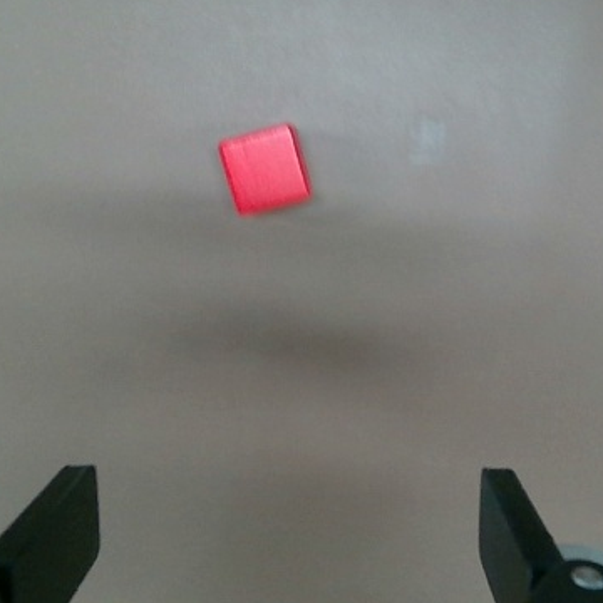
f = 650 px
<question>Robot, how far are your fingertips from the red block, in m? Roughly is fine. Format: JSON</question>
<answer>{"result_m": 0.28}</answer>
